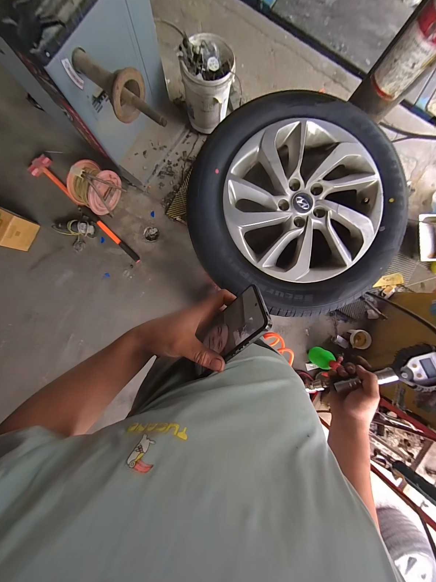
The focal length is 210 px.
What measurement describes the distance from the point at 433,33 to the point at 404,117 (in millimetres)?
1463

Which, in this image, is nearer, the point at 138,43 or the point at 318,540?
the point at 318,540

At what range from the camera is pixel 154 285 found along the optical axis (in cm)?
151.5

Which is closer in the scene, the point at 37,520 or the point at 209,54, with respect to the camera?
the point at 37,520

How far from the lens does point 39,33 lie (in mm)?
713

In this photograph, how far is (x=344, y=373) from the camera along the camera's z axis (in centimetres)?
47.6

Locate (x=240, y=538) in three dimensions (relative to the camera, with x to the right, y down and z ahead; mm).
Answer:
(16, 177, 152)

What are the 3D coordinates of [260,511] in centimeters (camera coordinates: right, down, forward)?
(3.4, 17.8, 17.1)

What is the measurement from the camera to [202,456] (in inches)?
7.60

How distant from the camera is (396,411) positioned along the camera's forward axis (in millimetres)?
1007

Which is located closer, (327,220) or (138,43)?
(327,220)

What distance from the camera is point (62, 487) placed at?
0.169 m

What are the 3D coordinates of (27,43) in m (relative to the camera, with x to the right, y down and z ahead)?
(-0.635, -0.826, 0.703)

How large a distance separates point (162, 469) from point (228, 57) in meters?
1.824

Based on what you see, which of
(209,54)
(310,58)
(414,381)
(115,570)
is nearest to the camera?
(115,570)

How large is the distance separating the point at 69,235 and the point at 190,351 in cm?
155.2

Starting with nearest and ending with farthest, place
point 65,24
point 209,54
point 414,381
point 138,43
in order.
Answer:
point 414,381
point 65,24
point 138,43
point 209,54

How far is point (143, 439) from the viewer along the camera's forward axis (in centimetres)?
20.2

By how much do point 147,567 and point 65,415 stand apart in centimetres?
24.0

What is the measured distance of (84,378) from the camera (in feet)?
0.983

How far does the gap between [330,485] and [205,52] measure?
1.820 m

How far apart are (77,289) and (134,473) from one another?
159.4cm

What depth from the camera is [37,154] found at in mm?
1454
